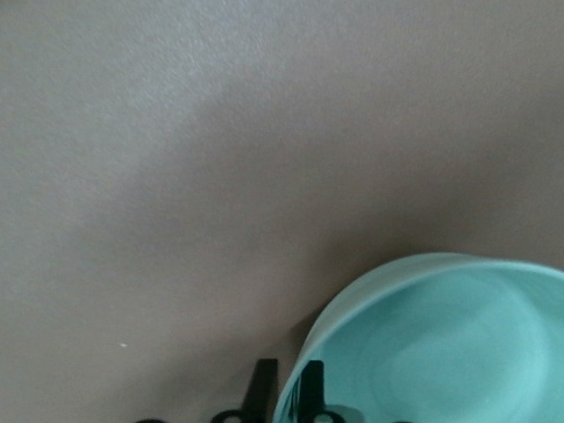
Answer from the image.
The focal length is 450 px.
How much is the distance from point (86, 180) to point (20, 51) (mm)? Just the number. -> 42
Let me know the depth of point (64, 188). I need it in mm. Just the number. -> 151
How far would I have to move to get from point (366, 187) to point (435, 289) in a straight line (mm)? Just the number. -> 50
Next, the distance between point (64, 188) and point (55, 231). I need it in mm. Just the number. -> 15
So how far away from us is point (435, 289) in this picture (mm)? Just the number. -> 166
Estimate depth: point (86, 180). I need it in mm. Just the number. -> 150
